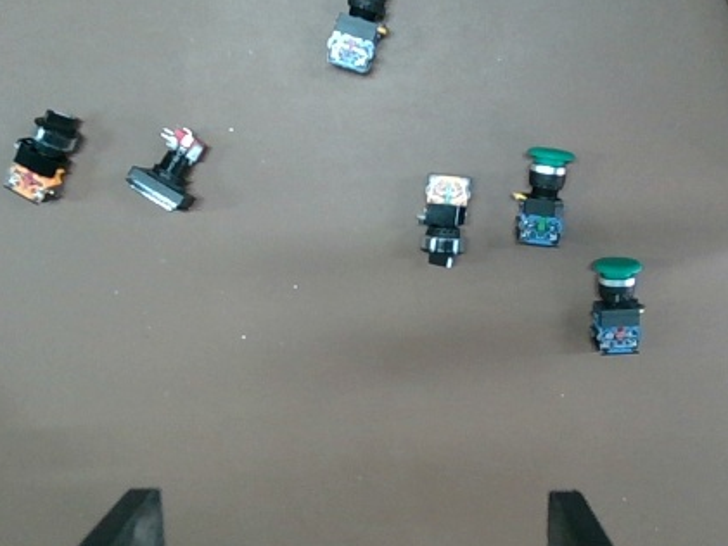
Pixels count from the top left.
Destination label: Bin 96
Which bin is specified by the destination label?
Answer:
Bin 96
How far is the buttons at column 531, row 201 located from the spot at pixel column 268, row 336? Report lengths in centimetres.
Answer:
The vector from the buttons at column 531, row 201 to the spot at pixel column 268, row 336 has a length of 26.0 cm.
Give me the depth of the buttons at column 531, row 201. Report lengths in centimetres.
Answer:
Along the camera's viewing axis, the buttons at column 531, row 201 is 54.7 cm out.
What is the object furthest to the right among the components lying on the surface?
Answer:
It is a push-button switch with a green mushroom-shaped head.
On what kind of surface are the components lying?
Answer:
A plain brownish-grey flat surface
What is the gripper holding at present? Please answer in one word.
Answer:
Nothing
